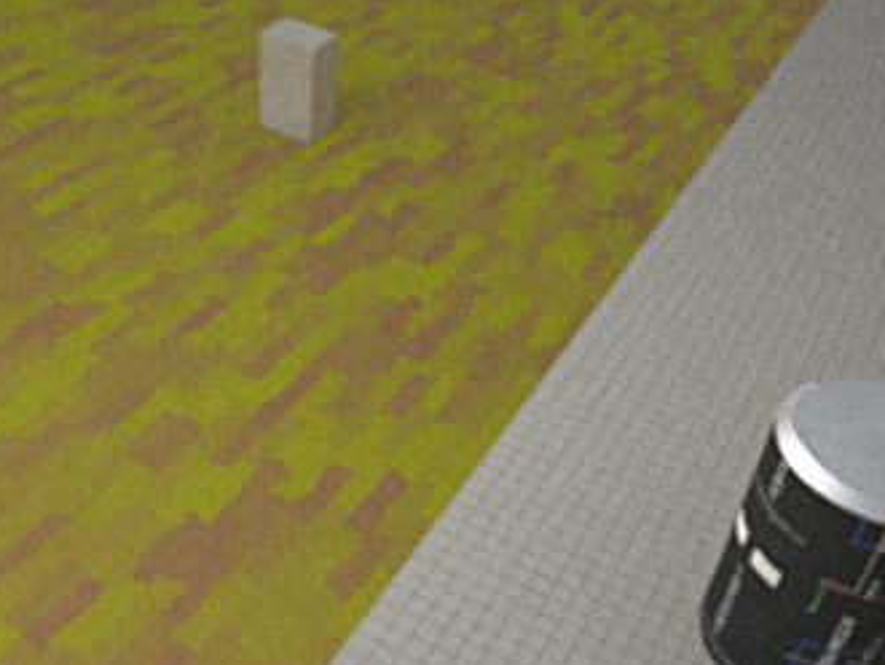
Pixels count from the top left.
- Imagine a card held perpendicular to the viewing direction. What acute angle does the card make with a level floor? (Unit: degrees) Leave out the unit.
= 54
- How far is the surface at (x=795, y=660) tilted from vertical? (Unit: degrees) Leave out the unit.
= 0
